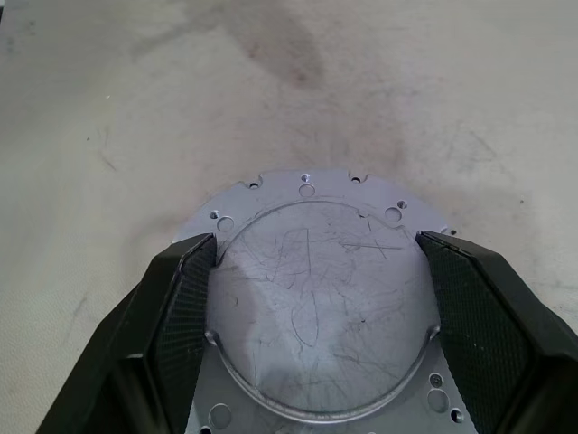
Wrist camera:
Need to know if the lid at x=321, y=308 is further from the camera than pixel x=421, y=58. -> No
